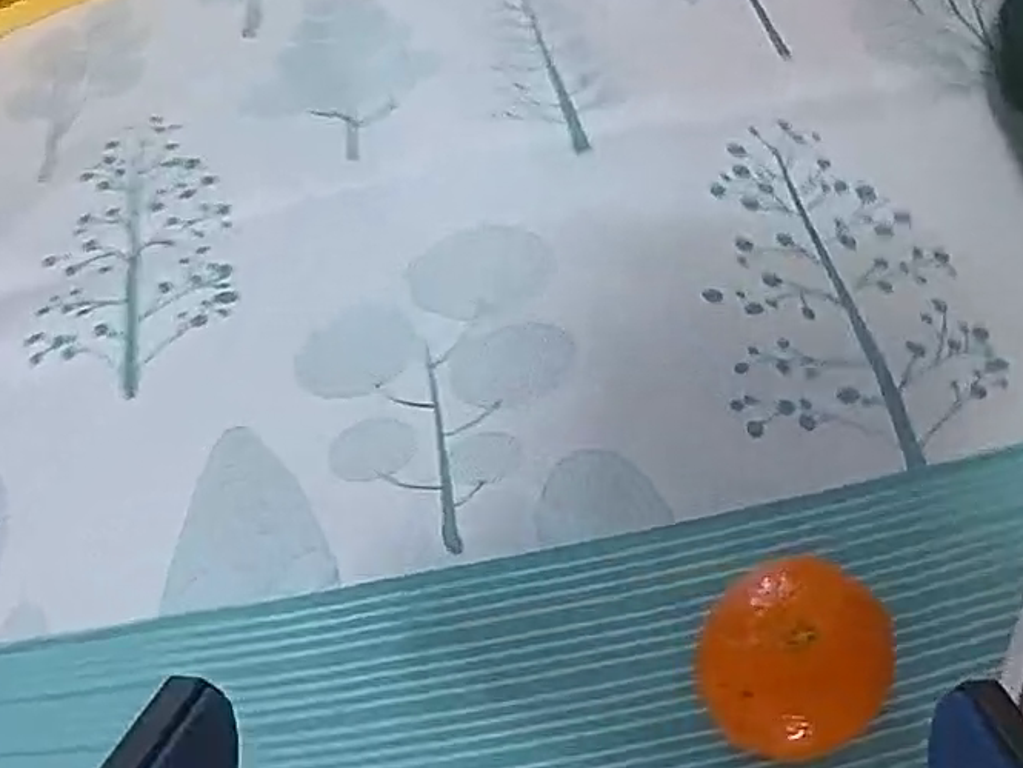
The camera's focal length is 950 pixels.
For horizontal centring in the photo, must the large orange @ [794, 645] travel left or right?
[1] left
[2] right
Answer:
[1]
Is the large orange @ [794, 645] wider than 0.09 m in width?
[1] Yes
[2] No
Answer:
[2]
